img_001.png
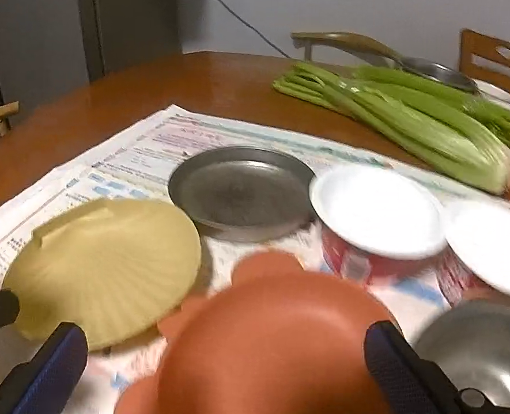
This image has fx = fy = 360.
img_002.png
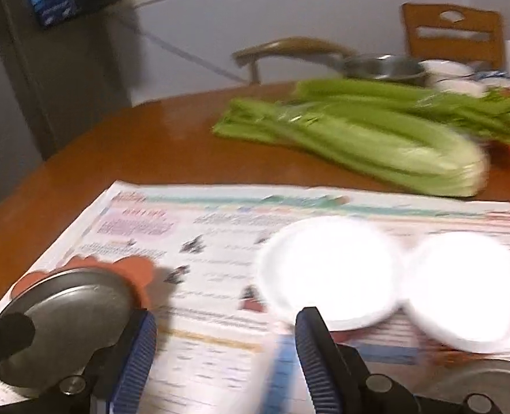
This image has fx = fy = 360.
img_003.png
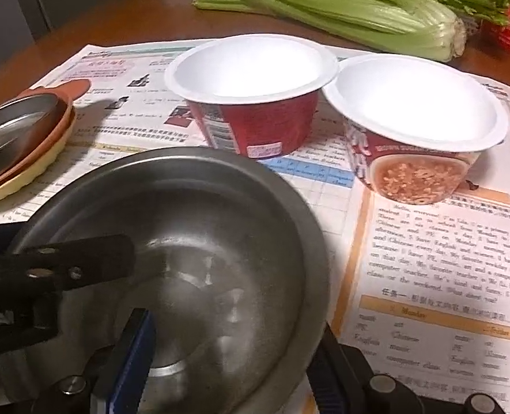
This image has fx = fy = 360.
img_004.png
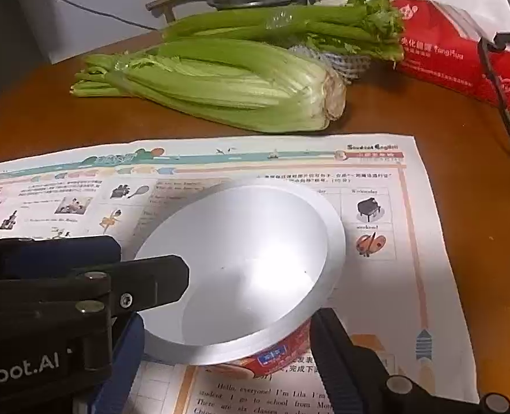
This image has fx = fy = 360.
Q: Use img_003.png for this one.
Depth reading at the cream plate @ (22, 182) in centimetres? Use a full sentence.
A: The camera's distance to the cream plate @ (22, 182) comes out to 21.1 centimetres.
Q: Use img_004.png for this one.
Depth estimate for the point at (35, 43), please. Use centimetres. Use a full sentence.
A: The distance between the lens and the point at (35, 43) is 115.3 centimetres.
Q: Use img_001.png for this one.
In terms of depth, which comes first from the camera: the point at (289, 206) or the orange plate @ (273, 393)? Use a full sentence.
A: Looking at the point at (289, 206) and the orange plate @ (273, 393), what sits nearer the lens is the orange plate @ (273, 393).
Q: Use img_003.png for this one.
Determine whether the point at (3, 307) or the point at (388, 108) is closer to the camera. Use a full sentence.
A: In the depth comparison of the point at (3, 307) and the point at (388, 108), the closer one is the point at (3, 307).
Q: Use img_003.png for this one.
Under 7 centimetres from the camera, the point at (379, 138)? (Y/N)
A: N
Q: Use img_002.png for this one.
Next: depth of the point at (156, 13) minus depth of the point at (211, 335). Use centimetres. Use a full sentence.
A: Subtracting the depth of the point at (211, 335) from that of the point at (156, 13) gives 98.4 centimetres.
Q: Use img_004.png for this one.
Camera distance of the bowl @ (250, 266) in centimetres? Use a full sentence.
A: Looking through the camera, the bowl @ (250, 266) is about 18.7 centimetres away.
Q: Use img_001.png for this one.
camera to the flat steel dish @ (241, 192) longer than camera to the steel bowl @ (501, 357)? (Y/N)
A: Y
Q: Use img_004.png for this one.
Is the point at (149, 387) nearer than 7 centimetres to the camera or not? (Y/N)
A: N
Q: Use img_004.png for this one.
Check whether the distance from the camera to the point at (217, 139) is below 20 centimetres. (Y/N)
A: N
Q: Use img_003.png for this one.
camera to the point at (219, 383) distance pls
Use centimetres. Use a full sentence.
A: The camera sees the point at (219, 383) at a depth of 12.8 centimetres.
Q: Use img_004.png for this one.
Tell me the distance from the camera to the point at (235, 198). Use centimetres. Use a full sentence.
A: The depth of the point at (235, 198) is 18.4 centimetres.
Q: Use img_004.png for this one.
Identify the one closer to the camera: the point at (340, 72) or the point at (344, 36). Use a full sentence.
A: Of the point at (340, 72) and the point at (344, 36), the lower depth value goes to the point at (344, 36).
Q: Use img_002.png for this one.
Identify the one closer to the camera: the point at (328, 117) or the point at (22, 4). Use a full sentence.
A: Between the point at (328, 117) and the point at (22, 4), the one that comes first in depth is the point at (328, 117).
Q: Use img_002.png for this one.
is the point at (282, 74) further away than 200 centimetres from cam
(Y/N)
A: N
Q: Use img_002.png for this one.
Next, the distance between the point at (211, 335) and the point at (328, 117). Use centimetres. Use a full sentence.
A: The straight-line distance between the point at (211, 335) and the point at (328, 117) is 31.1 centimetres.
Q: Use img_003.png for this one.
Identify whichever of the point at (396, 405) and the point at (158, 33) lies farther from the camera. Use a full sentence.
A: Depth comparison of the point at (396, 405) and the point at (158, 33): the farther is the point at (158, 33).
